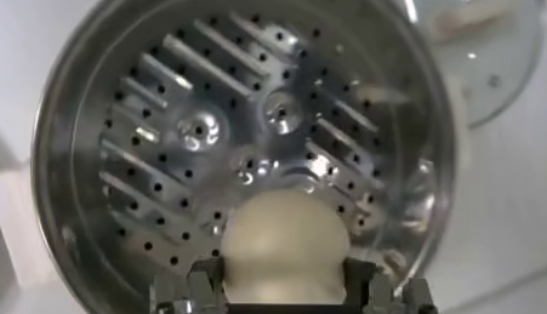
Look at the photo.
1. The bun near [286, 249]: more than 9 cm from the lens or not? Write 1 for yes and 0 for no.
1
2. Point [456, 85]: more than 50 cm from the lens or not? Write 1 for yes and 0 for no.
0
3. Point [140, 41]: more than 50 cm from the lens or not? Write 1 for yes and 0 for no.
0
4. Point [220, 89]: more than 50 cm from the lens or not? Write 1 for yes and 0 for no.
0
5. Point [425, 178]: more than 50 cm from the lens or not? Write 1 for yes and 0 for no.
0
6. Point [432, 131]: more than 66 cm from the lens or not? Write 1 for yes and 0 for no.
0
